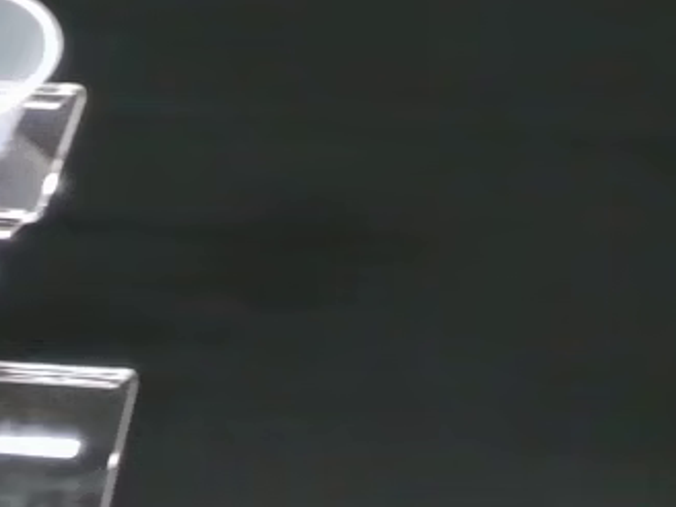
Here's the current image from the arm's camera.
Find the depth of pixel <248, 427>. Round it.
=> ~59 centimeters
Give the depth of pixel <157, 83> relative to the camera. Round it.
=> ~79 centimeters
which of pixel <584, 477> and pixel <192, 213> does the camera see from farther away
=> Pixel <192, 213>
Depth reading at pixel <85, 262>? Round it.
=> ~67 centimeters
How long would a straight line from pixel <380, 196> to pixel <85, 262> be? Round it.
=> ~17 centimeters
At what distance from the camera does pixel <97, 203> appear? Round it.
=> ~70 centimeters
